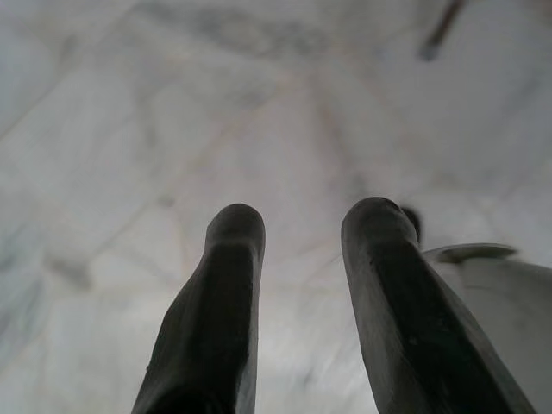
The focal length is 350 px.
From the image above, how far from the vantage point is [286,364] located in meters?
0.622

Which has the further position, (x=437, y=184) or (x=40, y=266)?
(x=40, y=266)

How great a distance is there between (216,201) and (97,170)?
0.763 feet

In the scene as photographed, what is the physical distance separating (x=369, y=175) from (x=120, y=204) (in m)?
0.449

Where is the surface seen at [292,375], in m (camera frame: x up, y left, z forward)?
(-0.297, -0.024, 0.622)

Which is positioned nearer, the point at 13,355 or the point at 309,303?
the point at 309,303

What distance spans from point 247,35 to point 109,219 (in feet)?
1.351

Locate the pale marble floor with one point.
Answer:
(173, 129)

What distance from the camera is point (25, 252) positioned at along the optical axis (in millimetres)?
669

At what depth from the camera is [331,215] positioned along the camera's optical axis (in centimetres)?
61.0

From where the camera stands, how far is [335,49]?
0.607 meters

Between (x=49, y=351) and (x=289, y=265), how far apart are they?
0.488 metres

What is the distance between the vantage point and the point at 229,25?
0.622m

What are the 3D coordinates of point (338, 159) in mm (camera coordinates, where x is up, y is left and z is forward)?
(81, -101, 607)

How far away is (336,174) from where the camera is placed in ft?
1.994

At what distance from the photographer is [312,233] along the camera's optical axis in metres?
0.614

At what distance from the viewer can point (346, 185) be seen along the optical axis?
607mm
